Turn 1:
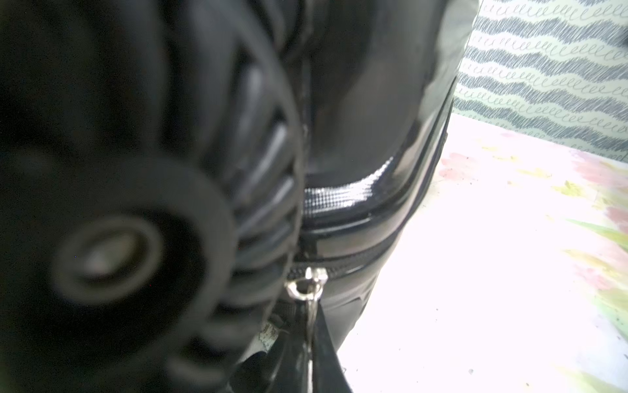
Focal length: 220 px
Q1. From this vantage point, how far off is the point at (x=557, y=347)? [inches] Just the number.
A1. 6.9

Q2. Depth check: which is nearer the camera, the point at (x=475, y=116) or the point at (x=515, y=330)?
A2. point at (x=515, y=330)

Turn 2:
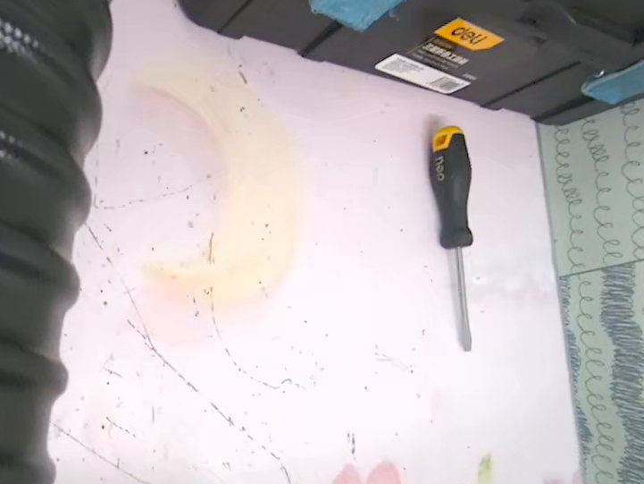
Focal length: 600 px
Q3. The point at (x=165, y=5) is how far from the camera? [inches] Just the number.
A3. 15.8

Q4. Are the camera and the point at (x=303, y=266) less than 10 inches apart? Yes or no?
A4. No.

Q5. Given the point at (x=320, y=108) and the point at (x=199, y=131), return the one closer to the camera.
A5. point at (x=199, y=131)

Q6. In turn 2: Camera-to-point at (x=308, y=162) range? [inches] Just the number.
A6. 17.9

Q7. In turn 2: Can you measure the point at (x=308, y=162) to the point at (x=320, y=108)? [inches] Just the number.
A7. 1.6

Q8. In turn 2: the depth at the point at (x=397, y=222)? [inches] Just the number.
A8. 19.7

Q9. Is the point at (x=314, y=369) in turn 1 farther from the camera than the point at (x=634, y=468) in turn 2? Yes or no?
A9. No.

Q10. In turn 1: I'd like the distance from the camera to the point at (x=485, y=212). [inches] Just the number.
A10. 11.5

